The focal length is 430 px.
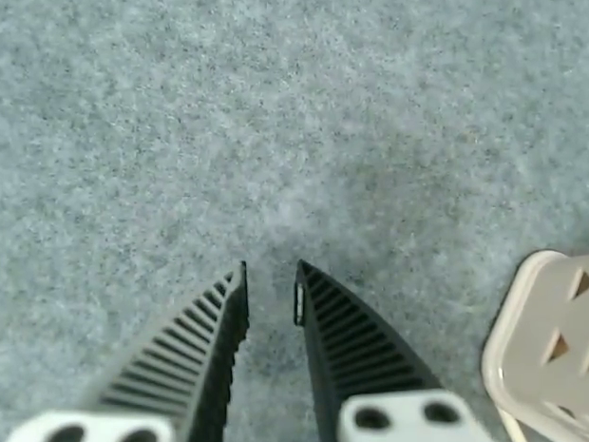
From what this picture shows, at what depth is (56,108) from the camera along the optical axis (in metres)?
0.148

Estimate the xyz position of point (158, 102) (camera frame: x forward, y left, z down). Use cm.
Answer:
(15.4, 4.9, -4.2)

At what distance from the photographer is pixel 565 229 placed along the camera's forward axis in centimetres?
17.6

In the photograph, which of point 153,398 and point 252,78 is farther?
point 252,78

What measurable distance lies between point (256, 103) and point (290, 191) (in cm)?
3.5

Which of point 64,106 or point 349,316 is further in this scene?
point 64,106

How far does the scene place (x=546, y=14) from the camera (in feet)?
0.614

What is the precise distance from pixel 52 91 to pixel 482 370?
0.603 feet

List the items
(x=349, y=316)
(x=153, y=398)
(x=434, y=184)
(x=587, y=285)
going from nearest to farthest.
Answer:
(x=153, y=398), (x=349, y=316), (x=587, y=285), (x=434, y=184)

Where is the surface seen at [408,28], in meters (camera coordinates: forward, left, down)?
(0.176, -0.046, -0.078)

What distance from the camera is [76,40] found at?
0.498 feet

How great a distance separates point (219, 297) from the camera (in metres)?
0.110

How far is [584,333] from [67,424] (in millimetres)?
138

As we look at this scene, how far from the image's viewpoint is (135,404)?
78 millimetres

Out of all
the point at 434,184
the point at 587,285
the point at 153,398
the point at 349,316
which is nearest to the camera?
the point at 153,398

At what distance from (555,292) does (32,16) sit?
206mm

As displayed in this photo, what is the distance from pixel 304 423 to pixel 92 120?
0.128 metres

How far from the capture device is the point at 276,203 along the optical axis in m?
0.157

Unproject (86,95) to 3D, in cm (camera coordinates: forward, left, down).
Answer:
(15.0, 7.2, -4.4)

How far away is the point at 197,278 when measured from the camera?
148 mm

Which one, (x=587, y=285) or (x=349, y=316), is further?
(x=587, y=285)

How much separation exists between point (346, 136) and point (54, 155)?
103 millimetres

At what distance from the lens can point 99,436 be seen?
0.067 metres
